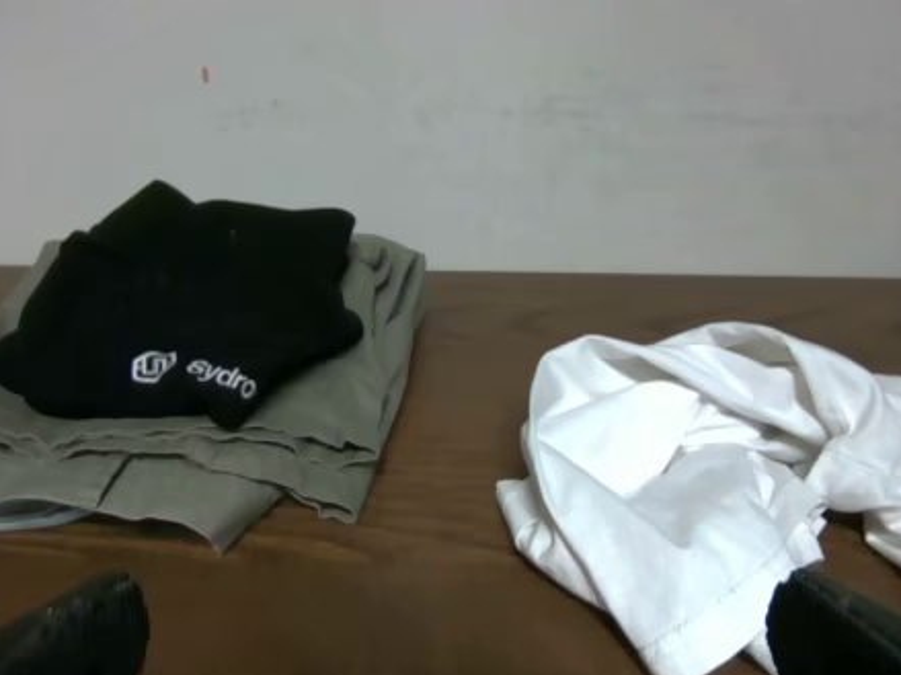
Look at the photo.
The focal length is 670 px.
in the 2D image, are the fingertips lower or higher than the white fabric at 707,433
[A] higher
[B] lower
B
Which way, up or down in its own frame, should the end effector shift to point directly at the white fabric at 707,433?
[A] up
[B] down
B
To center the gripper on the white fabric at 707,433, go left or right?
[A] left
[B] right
B
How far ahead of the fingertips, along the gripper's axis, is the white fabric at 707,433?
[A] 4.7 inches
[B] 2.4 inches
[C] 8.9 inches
C
